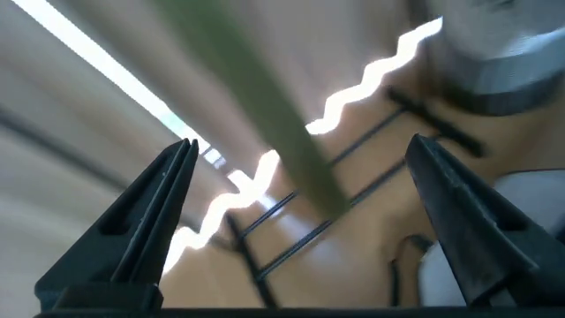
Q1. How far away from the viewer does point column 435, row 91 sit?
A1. 94.5 centimeters

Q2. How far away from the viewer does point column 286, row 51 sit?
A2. 82.3 centimeters

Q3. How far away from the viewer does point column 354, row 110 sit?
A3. 106.0 centimeters

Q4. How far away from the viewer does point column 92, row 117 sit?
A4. 69.2 centimeters

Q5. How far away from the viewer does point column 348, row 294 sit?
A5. 76.7 centimeters

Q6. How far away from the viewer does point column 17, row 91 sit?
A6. 59.1 centimeters

